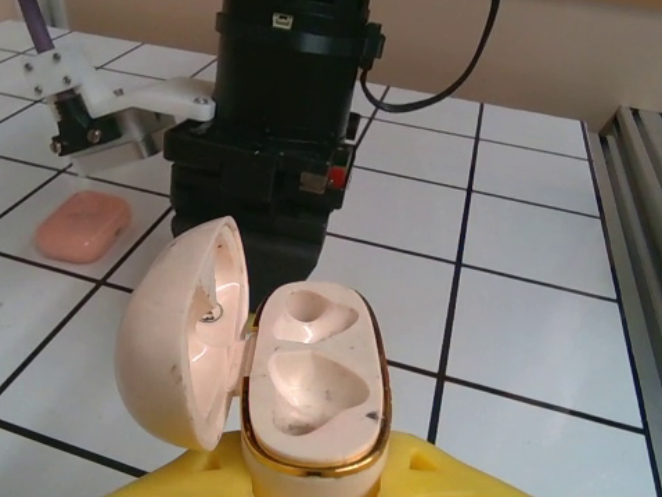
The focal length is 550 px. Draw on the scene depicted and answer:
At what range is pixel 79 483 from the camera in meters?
0.217

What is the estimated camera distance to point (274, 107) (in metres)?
0.205

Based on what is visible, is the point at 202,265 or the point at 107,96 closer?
the point at 202,265

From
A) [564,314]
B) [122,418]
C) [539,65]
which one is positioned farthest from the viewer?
[539,65]

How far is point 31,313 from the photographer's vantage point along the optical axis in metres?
0.289

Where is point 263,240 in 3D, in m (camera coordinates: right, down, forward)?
(-0.027, -0.003, 0.215)

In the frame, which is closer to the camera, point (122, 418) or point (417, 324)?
point (122, 418)

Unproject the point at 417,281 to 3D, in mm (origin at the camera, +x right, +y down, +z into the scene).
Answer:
(53, 21, 344)

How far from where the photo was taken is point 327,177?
0.199 metres

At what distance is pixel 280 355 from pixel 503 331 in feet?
0.836

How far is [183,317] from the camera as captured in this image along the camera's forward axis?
0.243 ft

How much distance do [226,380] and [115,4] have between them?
0.752 metres

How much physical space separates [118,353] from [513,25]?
0.628 metres

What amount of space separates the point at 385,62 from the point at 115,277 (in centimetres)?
45.5

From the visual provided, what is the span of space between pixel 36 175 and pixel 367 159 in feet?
0.857

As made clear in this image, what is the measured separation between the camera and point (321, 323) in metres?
0.100

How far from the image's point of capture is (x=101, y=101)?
0.719 ft

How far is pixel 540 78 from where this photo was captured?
2.056 ft

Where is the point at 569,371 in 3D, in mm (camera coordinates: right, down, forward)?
(127, 66, 297)

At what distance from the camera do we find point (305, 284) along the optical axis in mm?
102

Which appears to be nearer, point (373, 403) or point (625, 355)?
point (373, 403)

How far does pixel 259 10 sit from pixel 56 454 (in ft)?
0.654

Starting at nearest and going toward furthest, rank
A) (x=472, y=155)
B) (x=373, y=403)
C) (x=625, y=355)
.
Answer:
(x=373, y=403) → (x=625, y=355) → (x=472, y=155)
